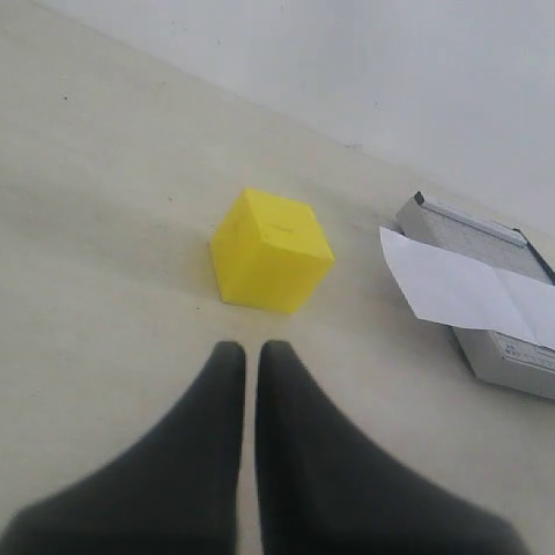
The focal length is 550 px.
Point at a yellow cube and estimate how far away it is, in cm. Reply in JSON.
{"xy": [269, 249], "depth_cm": 36.4}
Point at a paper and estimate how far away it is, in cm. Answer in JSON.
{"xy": [450, 288], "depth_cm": 50.0}
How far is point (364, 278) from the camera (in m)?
0.516
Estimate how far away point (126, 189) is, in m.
0.435
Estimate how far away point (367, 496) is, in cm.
6.2
